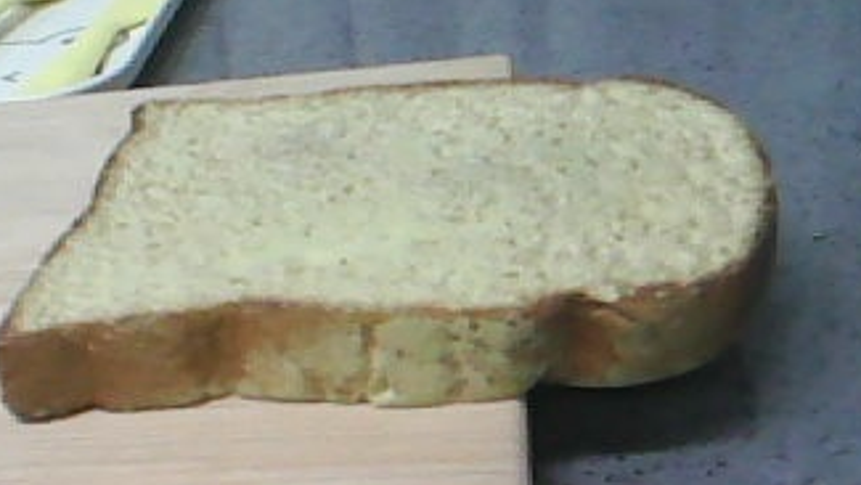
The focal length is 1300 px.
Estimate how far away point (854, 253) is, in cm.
29.1
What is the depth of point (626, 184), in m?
0.261
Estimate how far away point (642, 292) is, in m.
0.225
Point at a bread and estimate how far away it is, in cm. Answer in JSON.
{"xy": [411, 239], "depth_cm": 25.4}
